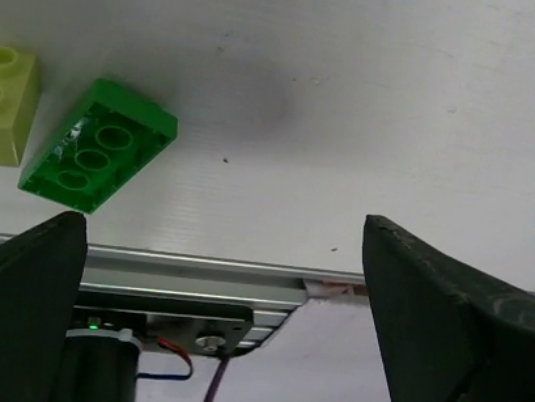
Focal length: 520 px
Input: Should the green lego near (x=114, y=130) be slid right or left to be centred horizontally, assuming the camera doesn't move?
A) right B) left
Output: A)
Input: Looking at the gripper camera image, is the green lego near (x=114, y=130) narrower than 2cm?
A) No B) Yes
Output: A)
